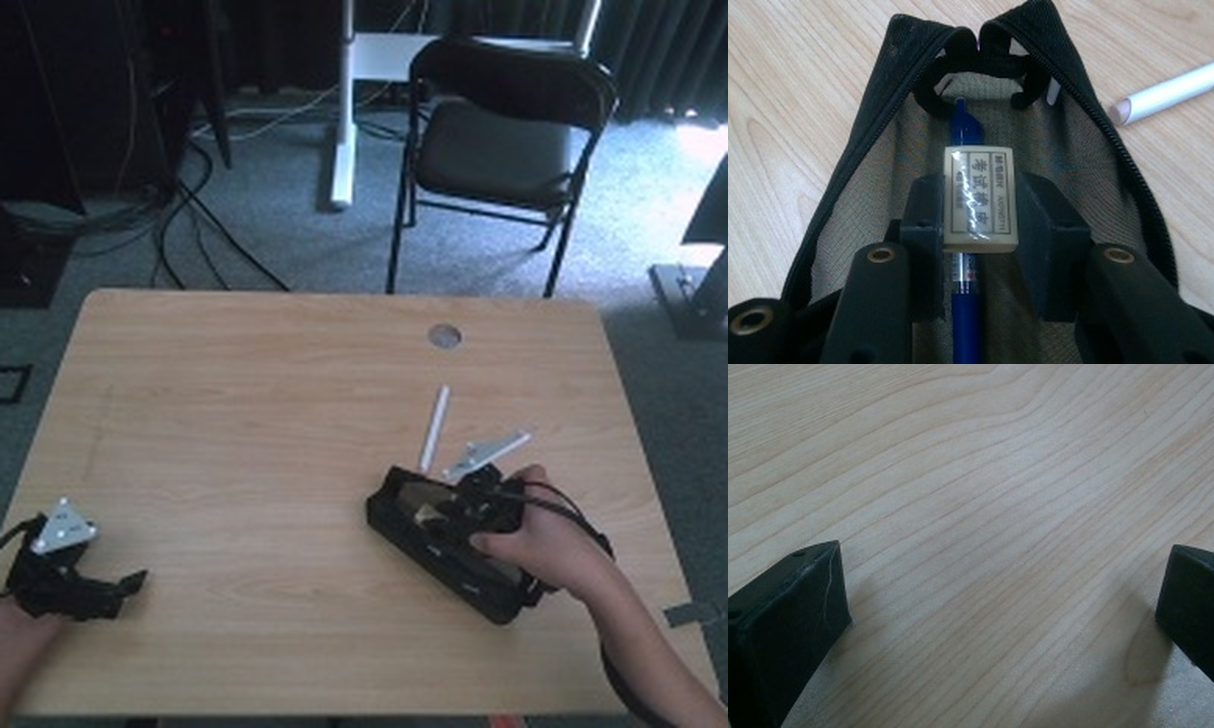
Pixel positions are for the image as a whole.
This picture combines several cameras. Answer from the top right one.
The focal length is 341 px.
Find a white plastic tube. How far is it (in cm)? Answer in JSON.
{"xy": [1197, 80], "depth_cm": 16.0}
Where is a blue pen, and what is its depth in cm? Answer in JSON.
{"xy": [964, 313], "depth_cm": 13.8}
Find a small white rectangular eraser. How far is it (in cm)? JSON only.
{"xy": [980, 197], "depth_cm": 9.5}
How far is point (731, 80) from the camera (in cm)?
20.2
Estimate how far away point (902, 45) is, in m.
0.120
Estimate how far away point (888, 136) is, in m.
0.177
